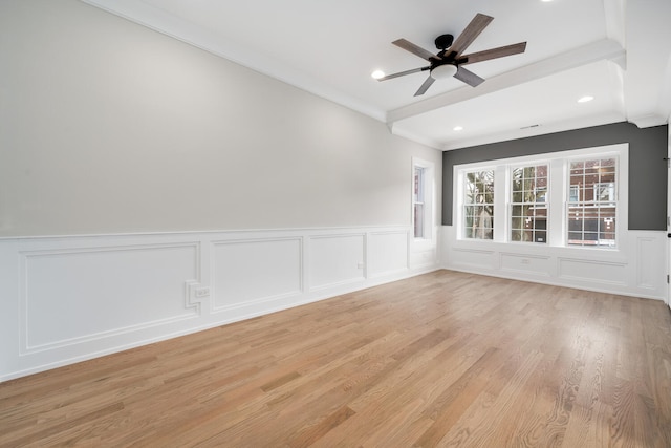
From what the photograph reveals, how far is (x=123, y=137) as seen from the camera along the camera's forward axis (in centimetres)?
240

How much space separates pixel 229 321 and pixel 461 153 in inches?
227

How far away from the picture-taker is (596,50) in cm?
283

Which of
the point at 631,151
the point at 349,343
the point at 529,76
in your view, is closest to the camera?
the point at 349,343

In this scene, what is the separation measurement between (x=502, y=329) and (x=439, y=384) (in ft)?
4.63

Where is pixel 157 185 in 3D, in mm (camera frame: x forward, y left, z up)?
(2576, 1671, 365)

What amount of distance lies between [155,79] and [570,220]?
653 centimetres

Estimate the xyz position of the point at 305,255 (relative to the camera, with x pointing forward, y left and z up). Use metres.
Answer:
(3.72, 0.41, -0.43)

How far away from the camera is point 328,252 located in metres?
4.03

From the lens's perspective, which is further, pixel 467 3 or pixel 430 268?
pixel 430 268

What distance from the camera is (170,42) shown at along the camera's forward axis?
2.64 metres

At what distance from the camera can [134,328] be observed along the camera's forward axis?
8.07 ft

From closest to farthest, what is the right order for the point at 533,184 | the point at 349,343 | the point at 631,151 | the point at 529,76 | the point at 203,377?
the point at 203,377, the point at 349,343, the point at 529,76, the point at 631,151, the point at 533,184

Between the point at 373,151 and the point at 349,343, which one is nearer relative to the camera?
the point at 349,343

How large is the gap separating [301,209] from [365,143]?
1731 mm

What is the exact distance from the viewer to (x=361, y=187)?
4.49 metres

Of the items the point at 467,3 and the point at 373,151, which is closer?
the point at 467,3

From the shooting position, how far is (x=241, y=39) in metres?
2.91

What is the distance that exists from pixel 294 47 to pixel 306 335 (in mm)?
3085

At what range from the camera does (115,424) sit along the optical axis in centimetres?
157

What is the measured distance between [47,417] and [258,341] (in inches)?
54.6

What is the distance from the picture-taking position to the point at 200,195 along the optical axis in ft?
9.28

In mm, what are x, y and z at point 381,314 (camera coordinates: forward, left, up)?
(3357, -559, -1105)
